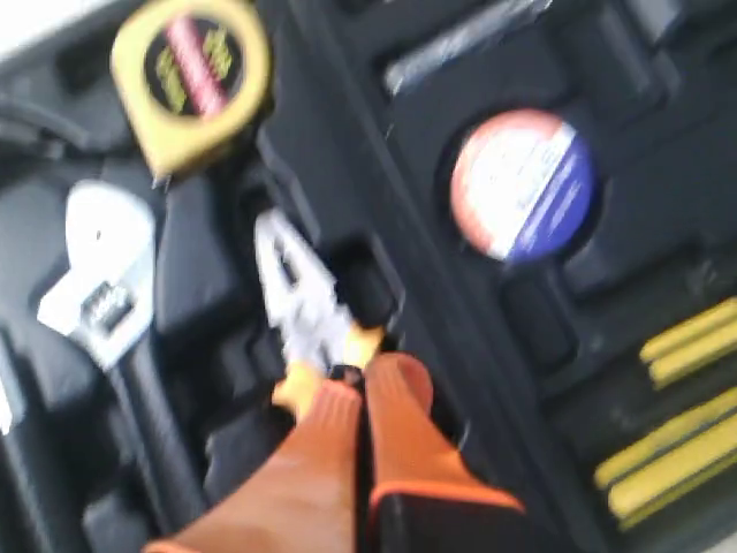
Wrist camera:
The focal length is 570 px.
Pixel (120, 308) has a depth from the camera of 217 mm.
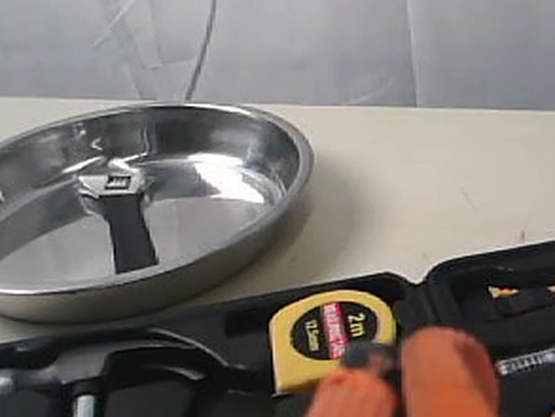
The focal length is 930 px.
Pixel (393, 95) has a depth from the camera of 800 mm.
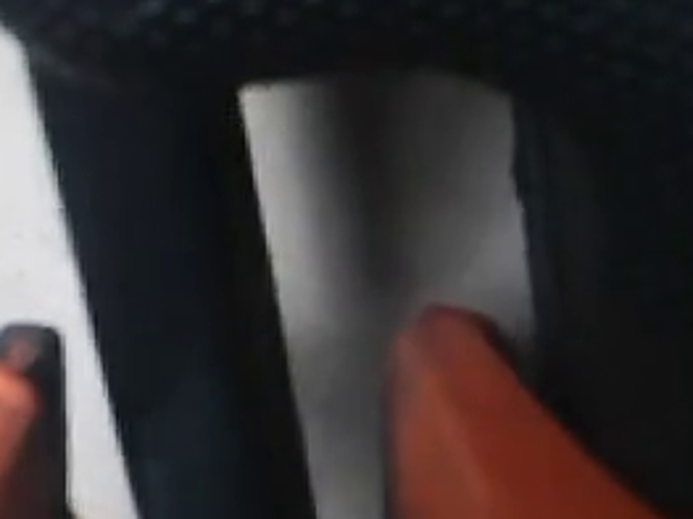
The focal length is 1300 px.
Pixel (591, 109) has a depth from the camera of 80 mm.
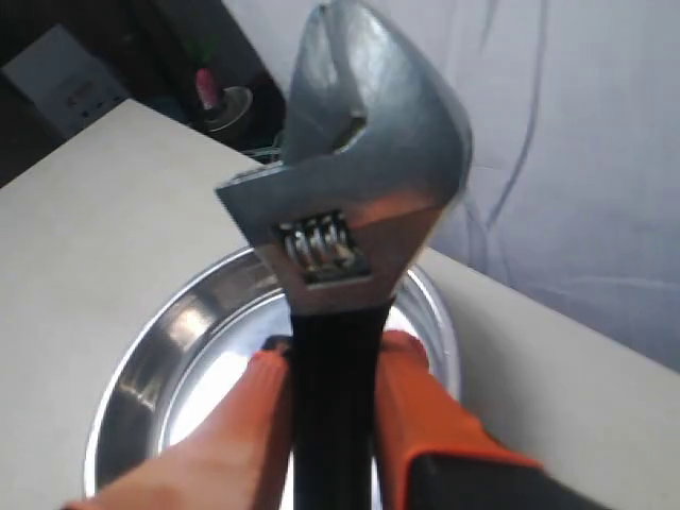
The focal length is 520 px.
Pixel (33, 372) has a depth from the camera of 453 mm.
